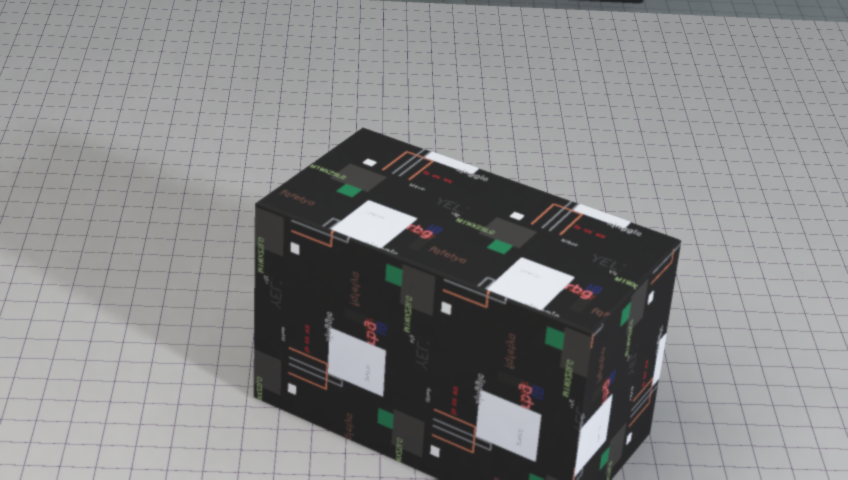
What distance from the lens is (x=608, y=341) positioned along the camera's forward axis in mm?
543

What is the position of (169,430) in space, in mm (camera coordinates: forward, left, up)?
(606, 88, -66)

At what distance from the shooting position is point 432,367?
0.569 meters

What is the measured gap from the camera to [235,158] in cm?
76.5

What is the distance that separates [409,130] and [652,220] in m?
0.124

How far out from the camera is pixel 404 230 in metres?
0.569

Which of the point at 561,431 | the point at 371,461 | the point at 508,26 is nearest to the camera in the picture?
the point at 561,431

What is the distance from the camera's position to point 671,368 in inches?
25.73

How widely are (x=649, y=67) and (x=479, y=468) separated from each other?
340 millimetres

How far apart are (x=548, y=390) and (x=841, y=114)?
34.5 centimetres

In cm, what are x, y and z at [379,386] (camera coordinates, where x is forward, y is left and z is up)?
(58.6, 1.5, -4.9)

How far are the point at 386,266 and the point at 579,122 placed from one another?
27.2 centimetres

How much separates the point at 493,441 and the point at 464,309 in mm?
49

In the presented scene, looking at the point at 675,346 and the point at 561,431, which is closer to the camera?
the point at 561,431

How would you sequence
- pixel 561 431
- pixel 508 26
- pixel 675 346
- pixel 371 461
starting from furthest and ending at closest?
1. pixel 508 26
2. pixel 675 346
3. pixel 371 461
4. pixel 561 431

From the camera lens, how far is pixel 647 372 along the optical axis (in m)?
0.591

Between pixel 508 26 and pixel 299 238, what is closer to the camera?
pixel 299 238

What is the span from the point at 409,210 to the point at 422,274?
0.034 meters

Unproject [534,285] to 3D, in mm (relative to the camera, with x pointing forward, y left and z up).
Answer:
(547, -34, -14)

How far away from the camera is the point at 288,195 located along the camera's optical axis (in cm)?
58.3

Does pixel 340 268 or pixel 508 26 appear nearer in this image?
pixel 340 268

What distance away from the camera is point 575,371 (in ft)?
1.764

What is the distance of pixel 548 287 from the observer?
546mm
